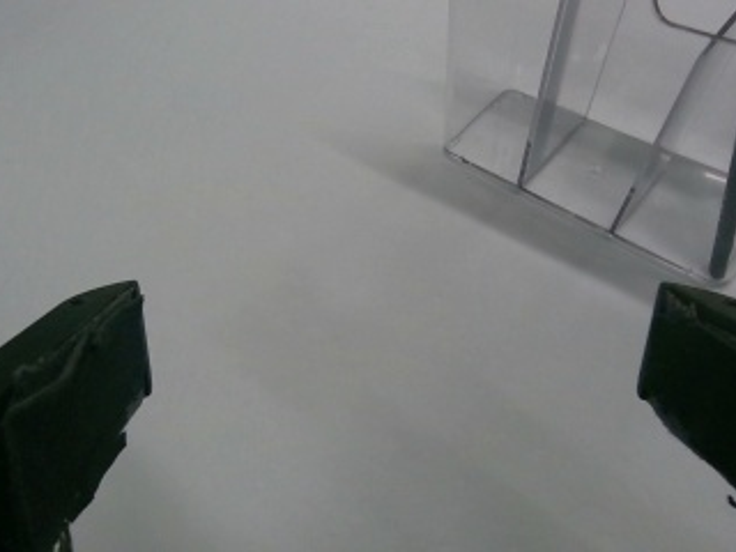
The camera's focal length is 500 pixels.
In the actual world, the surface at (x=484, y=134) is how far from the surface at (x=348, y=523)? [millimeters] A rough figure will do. The vector from the surface at (x=484, y=134) to the surface at (x=348, y=523) has a length of 159 mm.
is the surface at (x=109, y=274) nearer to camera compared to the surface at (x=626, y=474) Nope.
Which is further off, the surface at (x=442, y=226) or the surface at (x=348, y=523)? When the surface at (x=442, y=226) and the surface at (x=348, y=523) are compared by camera distance, the farther is the surface at (x=442, y=226).
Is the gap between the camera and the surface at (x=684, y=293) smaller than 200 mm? Yep.
